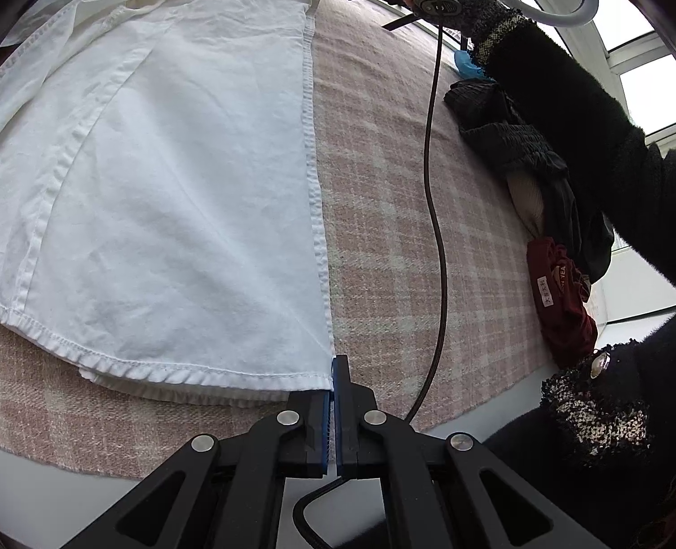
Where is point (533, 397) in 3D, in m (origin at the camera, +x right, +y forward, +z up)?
(0.217, 0.226, -0.133)

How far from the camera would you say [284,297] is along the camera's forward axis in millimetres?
118

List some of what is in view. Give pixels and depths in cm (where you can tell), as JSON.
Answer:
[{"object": "black cable", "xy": [430, 201]}, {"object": "white shirt", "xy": [167, 200], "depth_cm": 9.7}, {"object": "pink plaid cloth", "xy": [383, 237], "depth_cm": 16.0}]

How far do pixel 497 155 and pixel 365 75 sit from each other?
159mm

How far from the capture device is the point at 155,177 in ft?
0.318

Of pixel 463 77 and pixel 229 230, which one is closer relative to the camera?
pixel 229 230

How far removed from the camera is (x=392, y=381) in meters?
0.138

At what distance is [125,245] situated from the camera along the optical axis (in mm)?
85

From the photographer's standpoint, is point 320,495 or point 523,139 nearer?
point 320,495

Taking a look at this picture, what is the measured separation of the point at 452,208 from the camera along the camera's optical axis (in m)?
0.209

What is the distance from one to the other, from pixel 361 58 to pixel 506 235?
240 millimetres

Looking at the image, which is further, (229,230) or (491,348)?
(491,348)

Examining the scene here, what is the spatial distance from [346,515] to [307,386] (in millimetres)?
83

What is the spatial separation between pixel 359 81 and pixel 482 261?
0.190m

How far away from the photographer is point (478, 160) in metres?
0.271

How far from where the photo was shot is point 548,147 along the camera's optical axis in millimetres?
242

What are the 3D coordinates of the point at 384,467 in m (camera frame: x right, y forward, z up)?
(0.013, 0.059, -0.051)

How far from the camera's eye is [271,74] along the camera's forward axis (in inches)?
5.95
